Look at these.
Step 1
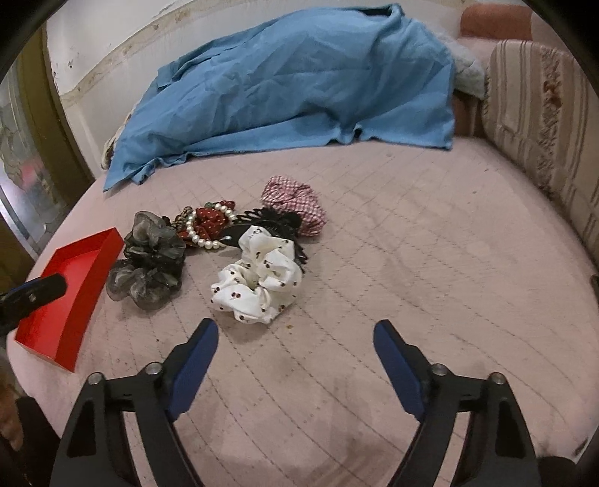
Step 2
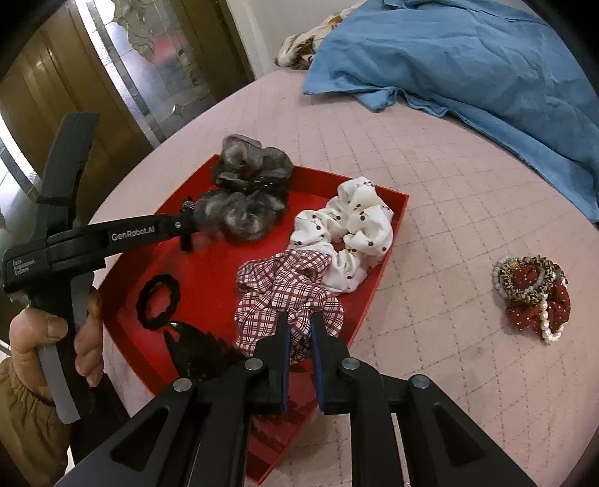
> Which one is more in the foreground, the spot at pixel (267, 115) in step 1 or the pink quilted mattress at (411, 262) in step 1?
The pink quilted mattress at (411, 262) in step 1.
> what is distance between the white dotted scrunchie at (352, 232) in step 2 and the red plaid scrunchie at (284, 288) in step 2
~6.5 cm.
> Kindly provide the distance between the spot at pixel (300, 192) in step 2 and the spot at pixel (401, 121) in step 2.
~23.8 cm.
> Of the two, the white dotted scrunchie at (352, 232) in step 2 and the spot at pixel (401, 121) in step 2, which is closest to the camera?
The white dotted scrunchie at (352, 232) in step 2.
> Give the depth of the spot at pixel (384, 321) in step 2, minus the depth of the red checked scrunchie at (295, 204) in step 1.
-8.2 cm.
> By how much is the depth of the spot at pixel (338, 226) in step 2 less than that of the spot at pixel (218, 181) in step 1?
21.7 cm.
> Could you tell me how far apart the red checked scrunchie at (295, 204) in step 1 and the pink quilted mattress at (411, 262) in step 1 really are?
~13.5 cm.
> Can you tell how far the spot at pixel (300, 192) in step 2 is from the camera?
~23.7 cm.
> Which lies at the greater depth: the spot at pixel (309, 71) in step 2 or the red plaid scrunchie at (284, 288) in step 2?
The spot at pixel (309, 71) in step 2.
